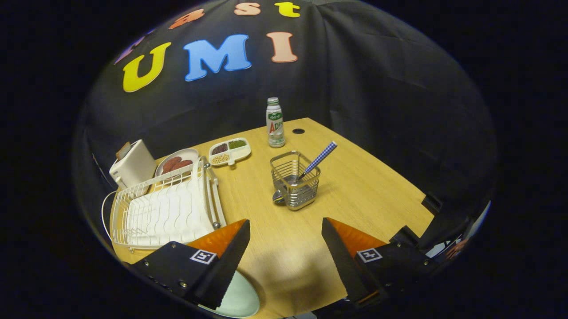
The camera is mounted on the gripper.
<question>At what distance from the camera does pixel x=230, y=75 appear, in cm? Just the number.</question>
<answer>55.9</answer>
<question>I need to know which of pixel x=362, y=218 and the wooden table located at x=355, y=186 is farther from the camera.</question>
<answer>wooden table located at x=355, y=186</answer>
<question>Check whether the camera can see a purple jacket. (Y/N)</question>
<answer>N.</answer>
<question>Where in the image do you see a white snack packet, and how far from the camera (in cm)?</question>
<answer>White snack packet not visible.</answer>
